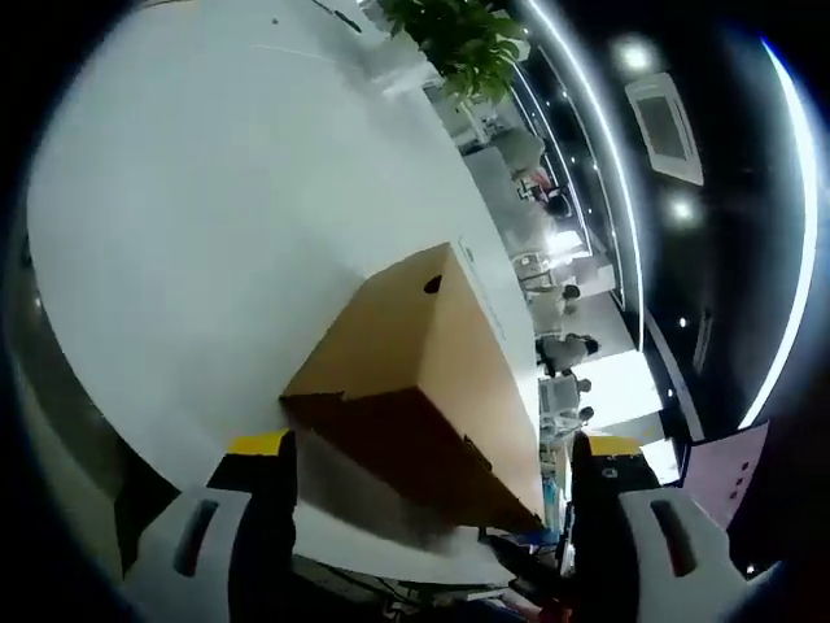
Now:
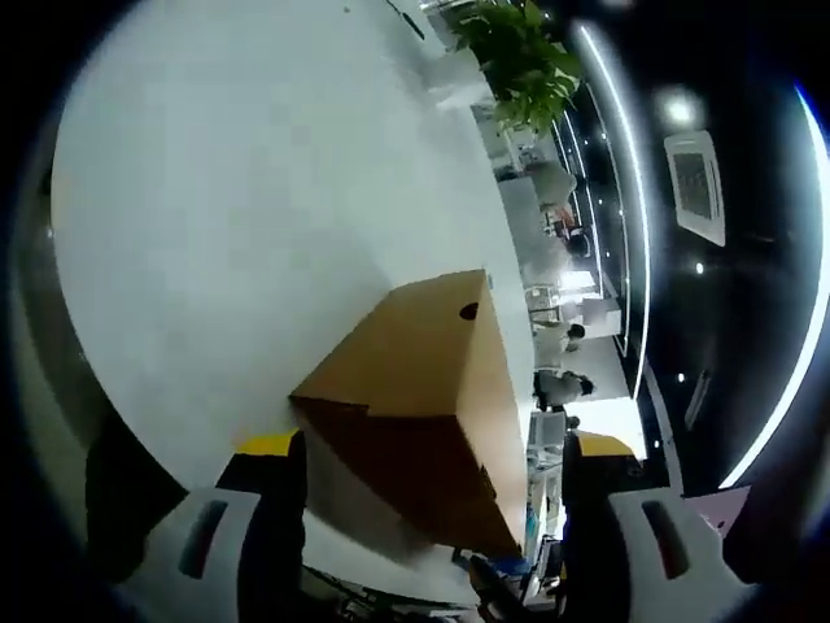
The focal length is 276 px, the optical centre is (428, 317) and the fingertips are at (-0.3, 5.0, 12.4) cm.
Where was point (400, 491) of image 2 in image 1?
[406, 475]
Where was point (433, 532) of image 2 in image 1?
[451, 514]
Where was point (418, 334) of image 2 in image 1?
[388, 312]
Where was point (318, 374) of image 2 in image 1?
[303, 372]
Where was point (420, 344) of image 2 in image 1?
[390, 321]
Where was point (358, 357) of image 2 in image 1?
[338, 349]
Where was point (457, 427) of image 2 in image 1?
[425, 398]
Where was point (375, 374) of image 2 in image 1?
[352, 358]
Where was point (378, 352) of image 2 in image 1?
[354, 340]
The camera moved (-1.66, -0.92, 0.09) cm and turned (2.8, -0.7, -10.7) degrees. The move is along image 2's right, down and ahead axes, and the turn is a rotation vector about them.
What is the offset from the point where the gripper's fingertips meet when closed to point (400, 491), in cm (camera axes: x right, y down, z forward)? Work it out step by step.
Match in image 1: (406, 475)
Lens distortion: too large to triangulate
Depth ≈ 17.2 cm
Right of the camera ≈ -2.1 cm
Down from the camera ≈ 12.8 cm
From the fingertips = (right, down, depth) − fingertips = (-2.1, 12.8, 17.2) − (-0.3, 5.0, 12.4) = (-1.8, 7.8, 4.8) cm
Between the fingers? no
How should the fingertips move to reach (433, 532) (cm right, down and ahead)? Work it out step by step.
Match in image 1: (451, 514)
Lens distortion: too large to triangulate
Depth ≈ 23.3 cm
Right of the camera ≈ 0.6 cm
Down from the camera ≈ 23.6 cm
From the fingertips = (right, down, depth) − fingertips = (0.6, 23.6, 23.3) − (-0.3, 5.0, 12.4) = (0.9, 18.6, 10.9) cm
Between the fingers? no
